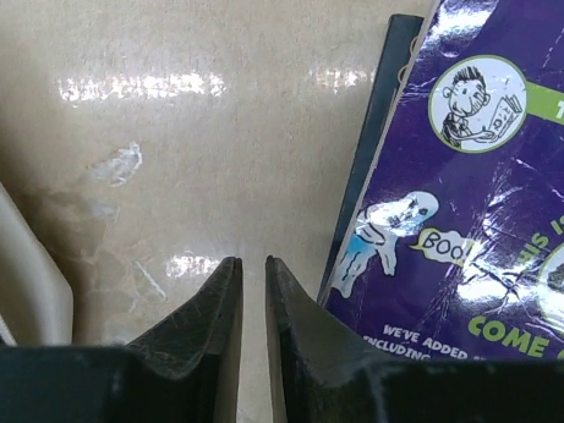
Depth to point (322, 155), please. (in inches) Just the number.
7
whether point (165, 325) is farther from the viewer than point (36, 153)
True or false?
false
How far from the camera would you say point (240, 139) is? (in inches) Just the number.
8
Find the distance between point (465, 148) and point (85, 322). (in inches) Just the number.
7
